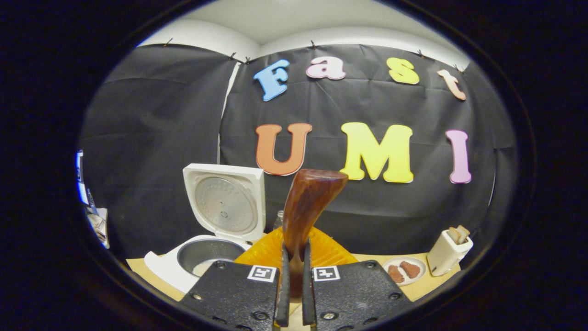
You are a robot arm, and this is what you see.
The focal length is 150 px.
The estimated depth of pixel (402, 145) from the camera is 0.557 m.
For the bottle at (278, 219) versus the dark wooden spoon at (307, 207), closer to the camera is the dark wooden spoon.
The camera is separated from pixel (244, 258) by 0.081 m.
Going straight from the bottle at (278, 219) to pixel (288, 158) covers 0.361 m.
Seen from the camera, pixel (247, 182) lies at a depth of 0.323 m.
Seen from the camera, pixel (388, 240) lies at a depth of 0.543 m.
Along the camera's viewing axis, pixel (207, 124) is 0.767 m out.
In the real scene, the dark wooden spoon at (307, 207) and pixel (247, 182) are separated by 0.268 m, point to point.
